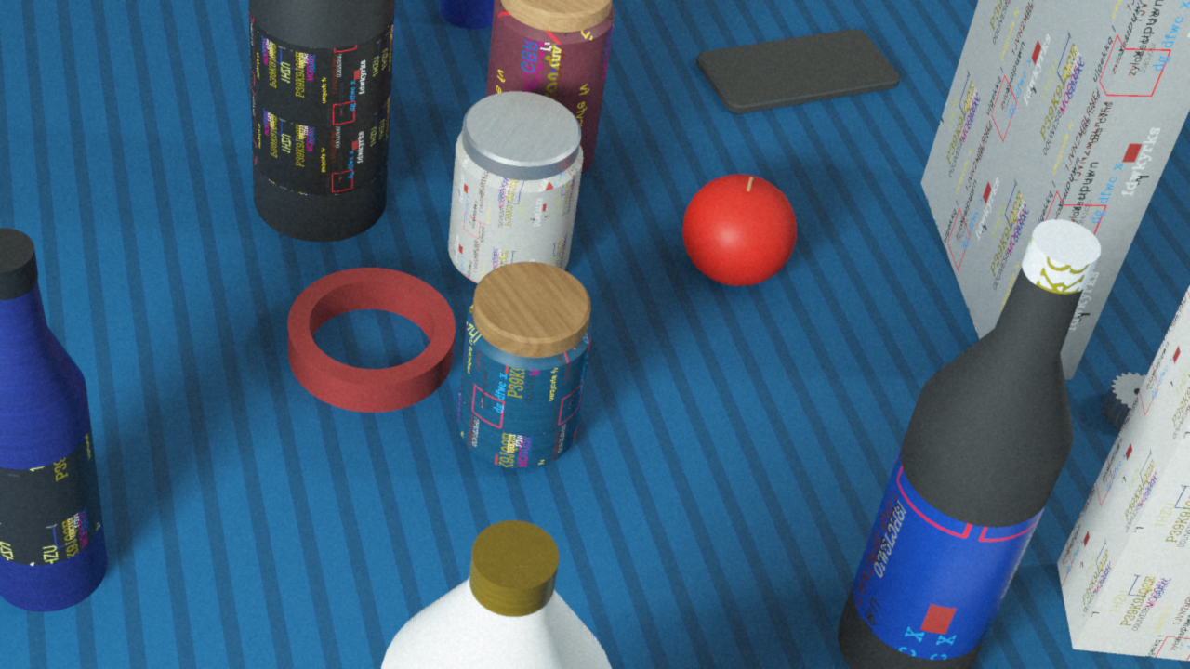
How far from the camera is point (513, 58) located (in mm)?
1166

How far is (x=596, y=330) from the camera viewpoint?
45.07 inches

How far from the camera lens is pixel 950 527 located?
0.87 metres

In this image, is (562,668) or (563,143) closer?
(562,668)

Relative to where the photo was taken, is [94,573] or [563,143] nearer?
[94,573]

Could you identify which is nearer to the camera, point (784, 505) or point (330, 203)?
point (784, 505)

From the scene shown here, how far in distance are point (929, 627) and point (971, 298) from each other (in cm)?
33.1

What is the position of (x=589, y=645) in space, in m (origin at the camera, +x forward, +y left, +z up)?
(0.663, 0.002, -0.115)

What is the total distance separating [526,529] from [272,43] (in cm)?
53.5

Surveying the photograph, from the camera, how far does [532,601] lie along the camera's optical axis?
2.013ft

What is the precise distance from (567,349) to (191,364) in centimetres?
24.6

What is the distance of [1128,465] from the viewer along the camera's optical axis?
952mm

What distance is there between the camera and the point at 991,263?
115.8 cm

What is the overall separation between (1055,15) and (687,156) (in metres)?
0.31

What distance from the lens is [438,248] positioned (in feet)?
3.88

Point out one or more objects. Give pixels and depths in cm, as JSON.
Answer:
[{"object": "phone", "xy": [797, 71], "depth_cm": 135.6}, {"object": "jar", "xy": [514, 184], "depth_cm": 109.4}]

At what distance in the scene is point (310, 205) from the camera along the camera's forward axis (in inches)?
45.33

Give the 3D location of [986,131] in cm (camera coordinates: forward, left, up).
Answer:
(116.5, -25.4, 13.2)
